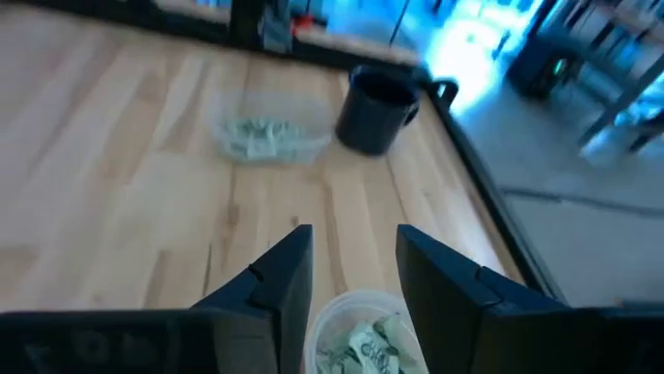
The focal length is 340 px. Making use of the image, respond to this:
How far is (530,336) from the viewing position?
0.154 ft

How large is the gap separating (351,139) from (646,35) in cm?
328.1

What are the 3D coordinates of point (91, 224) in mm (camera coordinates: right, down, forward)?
(-215, 36, 303)

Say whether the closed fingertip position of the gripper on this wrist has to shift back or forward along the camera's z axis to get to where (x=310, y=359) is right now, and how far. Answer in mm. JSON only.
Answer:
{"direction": "forward", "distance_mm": 121}

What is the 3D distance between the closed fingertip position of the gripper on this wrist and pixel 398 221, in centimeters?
31.4

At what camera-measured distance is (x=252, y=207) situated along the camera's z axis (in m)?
0.37

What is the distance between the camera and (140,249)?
30.0cm

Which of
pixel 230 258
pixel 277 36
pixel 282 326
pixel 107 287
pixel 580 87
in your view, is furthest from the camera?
pixel 580 87

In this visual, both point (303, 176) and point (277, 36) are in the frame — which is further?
point (277, 36)

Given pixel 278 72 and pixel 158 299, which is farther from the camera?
pixel 278 72

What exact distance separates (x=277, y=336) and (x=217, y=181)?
0.34 m

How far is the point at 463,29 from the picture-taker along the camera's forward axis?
4.14 metres

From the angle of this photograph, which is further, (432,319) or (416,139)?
(416,139)

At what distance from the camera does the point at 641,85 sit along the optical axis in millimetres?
2610

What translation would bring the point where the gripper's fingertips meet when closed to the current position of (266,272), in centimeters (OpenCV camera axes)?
(-2.4, 0.0, -3.7)

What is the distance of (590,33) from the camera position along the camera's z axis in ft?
10.84

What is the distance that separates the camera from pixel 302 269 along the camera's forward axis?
8.2 centimetres

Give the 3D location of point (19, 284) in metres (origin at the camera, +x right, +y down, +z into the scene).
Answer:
(-0.236, 0.076, 0.255)

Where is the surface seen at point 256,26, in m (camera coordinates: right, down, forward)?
(-0.125, -0.271, 0.577)

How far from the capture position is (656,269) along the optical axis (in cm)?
193.2

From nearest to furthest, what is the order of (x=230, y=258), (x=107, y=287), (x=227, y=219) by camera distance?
(x=107, y=287) < (x=230, y=258) < (x=227, y=219)

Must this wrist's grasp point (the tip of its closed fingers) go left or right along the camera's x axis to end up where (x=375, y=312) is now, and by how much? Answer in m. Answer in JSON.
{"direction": "right", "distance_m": 0.029}

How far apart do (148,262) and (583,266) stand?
216.5 centimetres

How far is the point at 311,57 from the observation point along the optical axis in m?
0.62

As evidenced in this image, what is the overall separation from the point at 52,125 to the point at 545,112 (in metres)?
3.66

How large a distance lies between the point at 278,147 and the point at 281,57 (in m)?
0.28

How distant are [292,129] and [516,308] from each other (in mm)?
406
